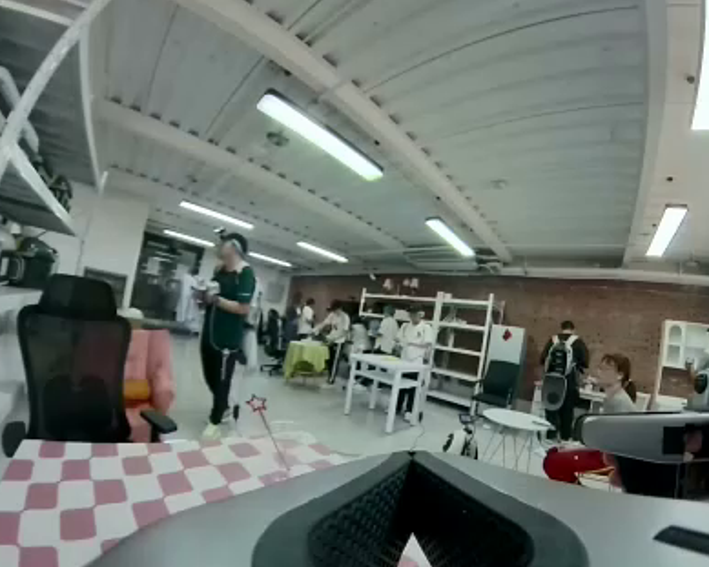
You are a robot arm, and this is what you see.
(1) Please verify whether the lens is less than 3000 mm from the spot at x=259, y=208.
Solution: no
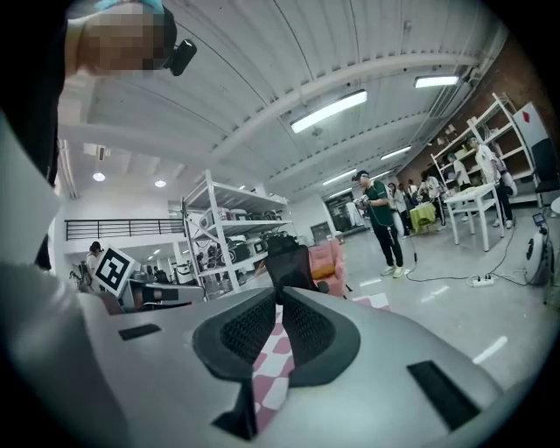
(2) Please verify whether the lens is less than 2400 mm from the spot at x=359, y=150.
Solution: no
